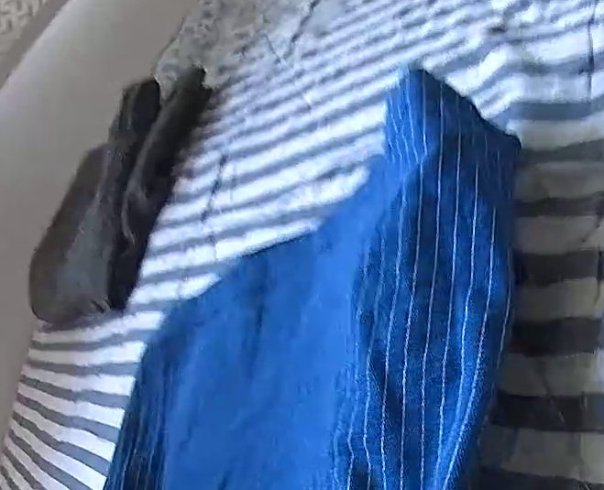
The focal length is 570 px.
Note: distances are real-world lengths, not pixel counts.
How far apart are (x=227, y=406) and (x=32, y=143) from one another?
0.628 m

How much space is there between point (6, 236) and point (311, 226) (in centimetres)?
57.0

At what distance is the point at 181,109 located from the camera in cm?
47.8

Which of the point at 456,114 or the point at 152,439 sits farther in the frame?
the point at 152,439

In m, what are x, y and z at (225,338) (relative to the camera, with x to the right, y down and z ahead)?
(-0.034, 0.040, 0.247)

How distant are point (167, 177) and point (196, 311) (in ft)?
0.706

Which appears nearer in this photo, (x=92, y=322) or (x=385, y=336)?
(x=385, y=336)

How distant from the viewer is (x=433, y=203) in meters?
0.159

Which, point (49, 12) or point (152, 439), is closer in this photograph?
point (152, 439)

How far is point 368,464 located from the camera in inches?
4.97

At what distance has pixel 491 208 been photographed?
15.5 cm

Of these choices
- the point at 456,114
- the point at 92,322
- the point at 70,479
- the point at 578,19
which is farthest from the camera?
the point at 92,322

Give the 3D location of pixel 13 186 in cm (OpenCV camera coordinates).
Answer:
(-38.3, -10.3, 68.6)

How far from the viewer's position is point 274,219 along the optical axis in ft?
0.977

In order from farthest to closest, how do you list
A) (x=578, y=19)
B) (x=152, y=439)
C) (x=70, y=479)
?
(x=70, y=479) → (x=152, y=439) → (x=578, y=19)

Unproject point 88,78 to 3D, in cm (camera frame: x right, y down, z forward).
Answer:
(-31.2, -25.8, 76.3)

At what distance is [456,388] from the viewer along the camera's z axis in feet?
0.422

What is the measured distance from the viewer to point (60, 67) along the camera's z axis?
73.2 cm

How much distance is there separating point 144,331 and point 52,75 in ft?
1.758

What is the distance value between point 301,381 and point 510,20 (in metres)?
0.185

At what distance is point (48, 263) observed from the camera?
1.877 feet

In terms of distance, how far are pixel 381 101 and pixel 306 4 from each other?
0.846ft

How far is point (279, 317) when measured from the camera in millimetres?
228
